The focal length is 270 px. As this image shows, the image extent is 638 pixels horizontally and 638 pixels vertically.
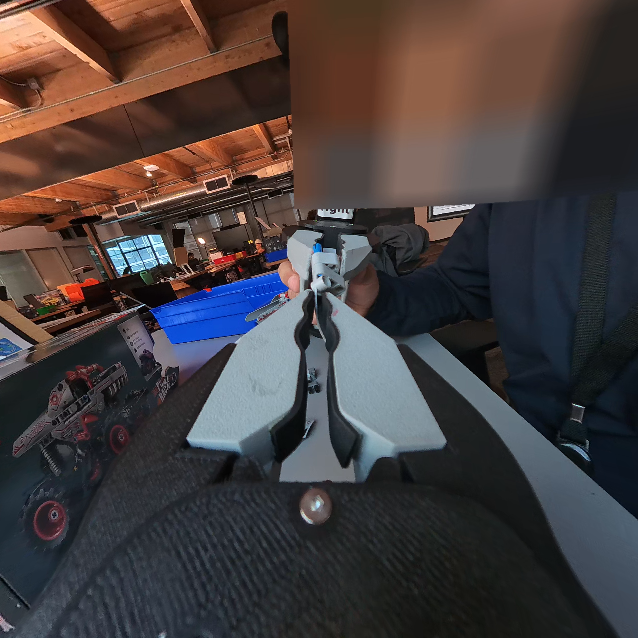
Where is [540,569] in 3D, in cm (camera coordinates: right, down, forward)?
(3.7, 4.2, 4.4)

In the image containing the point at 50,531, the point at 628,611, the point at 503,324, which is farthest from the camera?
the point at 503,324

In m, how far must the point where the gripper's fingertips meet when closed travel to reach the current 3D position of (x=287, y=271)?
0.12

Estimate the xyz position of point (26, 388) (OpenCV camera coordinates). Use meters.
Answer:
(-0.211, 0.050, 0.193)

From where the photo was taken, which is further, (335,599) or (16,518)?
(16,518)

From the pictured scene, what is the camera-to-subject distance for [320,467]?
0.22m

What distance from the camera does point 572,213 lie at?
0.22 metres

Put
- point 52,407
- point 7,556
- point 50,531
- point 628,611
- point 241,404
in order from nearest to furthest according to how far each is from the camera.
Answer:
point 241,404 < point 628,611 < point 7,556 < point 50,531 < point 52,407

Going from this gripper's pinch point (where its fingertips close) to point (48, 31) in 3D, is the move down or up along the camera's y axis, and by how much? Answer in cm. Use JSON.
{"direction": "up", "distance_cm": 259.2}

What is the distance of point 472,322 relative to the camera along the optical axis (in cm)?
54.0

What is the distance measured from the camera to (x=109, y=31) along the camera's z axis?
2.88 m

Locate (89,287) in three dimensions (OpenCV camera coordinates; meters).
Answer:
(-3.599, -0.487, 4.199)

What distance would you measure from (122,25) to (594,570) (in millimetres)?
4799

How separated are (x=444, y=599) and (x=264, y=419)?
0.05 metres

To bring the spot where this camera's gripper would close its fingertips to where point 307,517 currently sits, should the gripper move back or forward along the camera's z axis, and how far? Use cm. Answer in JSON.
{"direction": "back", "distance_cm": 10.2}

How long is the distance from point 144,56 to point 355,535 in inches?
192.95

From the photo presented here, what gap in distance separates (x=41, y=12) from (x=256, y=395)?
4.27m

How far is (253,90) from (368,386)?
456.4 cm

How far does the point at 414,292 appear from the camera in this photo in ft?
1.29

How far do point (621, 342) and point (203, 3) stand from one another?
14.908ft

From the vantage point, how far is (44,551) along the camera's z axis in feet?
0.57

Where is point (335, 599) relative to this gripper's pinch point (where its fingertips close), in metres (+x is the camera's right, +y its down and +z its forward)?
(0.003, 0.057, -0.113)

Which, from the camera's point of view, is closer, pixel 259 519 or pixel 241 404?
pixel 259 519

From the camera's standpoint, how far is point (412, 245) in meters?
1.23

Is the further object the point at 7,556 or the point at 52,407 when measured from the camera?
the point at 52,407

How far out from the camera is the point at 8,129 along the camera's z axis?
3400 mm

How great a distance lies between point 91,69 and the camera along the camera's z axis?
3.20 metres
